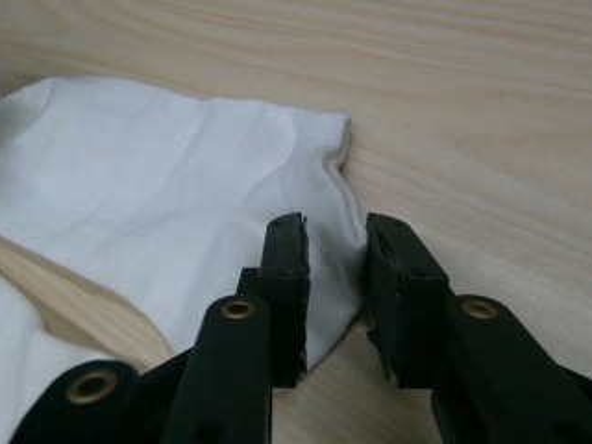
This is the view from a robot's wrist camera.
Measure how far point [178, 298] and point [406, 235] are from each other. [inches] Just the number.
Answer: 2.3
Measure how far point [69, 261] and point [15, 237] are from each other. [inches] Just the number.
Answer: 1.1
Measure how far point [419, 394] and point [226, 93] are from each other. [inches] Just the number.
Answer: 5.0
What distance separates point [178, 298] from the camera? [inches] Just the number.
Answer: 4.1
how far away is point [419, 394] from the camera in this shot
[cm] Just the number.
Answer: 9.9
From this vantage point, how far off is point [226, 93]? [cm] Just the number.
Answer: 16.2
